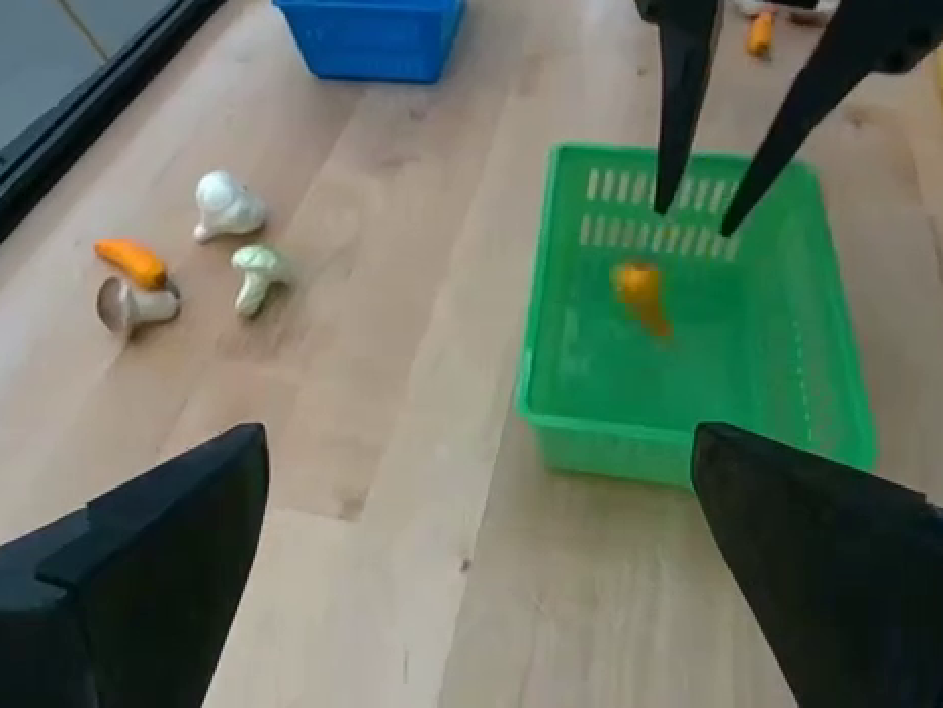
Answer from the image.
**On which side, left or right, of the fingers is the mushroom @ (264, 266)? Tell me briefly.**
Confirmed: left.

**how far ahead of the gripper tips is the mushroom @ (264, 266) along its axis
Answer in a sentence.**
That'd be 21.3 cm.

